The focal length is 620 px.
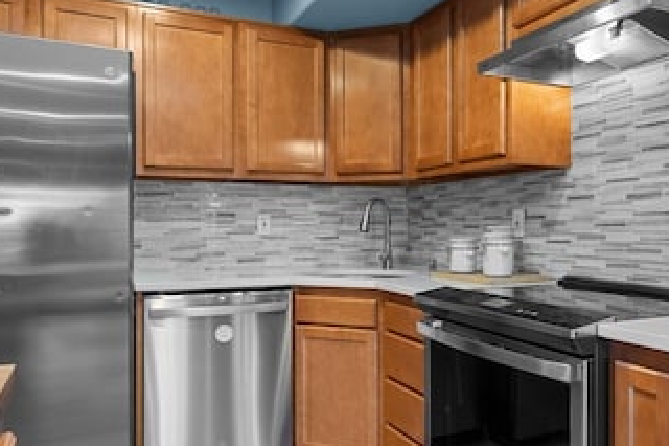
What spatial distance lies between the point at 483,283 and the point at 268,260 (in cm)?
141

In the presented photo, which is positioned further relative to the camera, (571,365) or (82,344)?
(82,344)

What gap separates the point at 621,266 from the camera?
86.0 inches

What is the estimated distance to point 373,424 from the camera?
8.79ft

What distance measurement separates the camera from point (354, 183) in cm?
335

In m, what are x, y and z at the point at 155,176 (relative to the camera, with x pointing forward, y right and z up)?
(3.09, -0.83, 0.22)

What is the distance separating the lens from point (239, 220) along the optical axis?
3.45 meters

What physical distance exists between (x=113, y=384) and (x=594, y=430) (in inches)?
68.8

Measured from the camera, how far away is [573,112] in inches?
95.1

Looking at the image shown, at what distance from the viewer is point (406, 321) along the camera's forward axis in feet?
8.11

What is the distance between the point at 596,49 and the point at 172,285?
1858mm

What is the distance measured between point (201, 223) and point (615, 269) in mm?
2102

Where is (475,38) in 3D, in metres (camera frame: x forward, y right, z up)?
(2.60, 0.61, 0.78)

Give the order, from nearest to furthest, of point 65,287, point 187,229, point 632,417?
point 632,417
point 65,287
point 187,229

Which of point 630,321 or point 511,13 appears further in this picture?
point 511,13

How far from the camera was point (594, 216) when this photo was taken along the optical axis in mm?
2325

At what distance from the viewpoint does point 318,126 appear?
331 centimetres

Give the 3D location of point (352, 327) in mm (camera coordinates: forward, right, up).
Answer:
(2732, 91, -459)

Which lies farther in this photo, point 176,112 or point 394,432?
point 176,112

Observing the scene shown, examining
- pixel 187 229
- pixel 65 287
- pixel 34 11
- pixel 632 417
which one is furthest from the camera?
pixel 187 229

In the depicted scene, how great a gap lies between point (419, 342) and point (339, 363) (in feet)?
1.66

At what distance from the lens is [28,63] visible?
7.61 ft

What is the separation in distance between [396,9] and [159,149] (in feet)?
4.26
